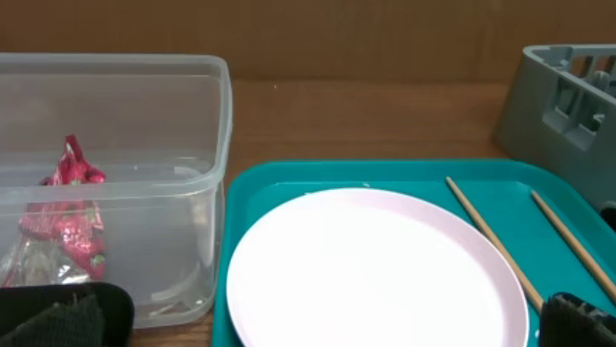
Find the distance between the point at x=486, y=70 and the camera. Report lengths in cm.
63.0 cm
what depth is the point at x=330, y=163 at
Report lengths in cm.
41.6 cm
So how far is the point at x=2, y=221 from the point at x=282, y=186, in cm?
21.7 cm
Distance of the point at x=7, y=167 relative to the point at x=330, y=163, in cm?
27.9 cm
I need the depth offset of the point at x=7, y=167 relative to the point at x=2, y=221, please. Report lengths in cm.
17.2 cm
